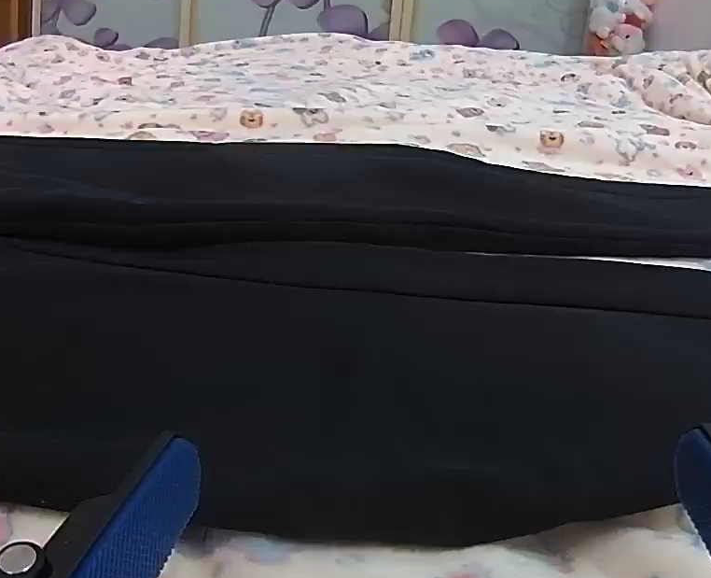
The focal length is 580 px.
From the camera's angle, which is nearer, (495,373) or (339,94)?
(495,373)

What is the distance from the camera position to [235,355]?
0.225 metres

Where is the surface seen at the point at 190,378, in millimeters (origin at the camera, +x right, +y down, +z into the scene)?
(-62, 33, 209)

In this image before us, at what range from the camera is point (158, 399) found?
19.8cm

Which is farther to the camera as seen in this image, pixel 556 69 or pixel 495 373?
pixel 556 69

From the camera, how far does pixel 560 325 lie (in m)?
0.247

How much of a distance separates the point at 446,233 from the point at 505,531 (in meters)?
0.196

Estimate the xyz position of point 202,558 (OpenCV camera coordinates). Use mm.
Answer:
(-42, 70, 136)

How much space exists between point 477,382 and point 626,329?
3.37 inches

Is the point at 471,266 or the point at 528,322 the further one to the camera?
the point at 471,266

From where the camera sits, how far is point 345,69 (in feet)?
3.490

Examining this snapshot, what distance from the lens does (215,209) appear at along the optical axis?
0.308m

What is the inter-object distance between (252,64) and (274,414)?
3.353 ft

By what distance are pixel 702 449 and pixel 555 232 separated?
244 millimetres

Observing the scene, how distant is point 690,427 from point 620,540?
0.212 feet

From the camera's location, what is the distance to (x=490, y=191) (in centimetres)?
36.5

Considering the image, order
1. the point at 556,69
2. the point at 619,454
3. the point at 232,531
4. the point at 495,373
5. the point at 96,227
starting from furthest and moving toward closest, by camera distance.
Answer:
the point at 556,69
the point at 96,227
the point at 495,373
the point at 619,454
the point at 232,531

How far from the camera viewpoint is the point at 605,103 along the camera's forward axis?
875 mm

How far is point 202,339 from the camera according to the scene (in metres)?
0.232

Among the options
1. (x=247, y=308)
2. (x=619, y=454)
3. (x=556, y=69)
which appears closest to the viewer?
(x=619, y=454)

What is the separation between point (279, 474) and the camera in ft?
0.541

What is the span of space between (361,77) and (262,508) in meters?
0.954

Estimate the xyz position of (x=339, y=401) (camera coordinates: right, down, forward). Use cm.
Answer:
(-0.6, 3.9, 20.2)
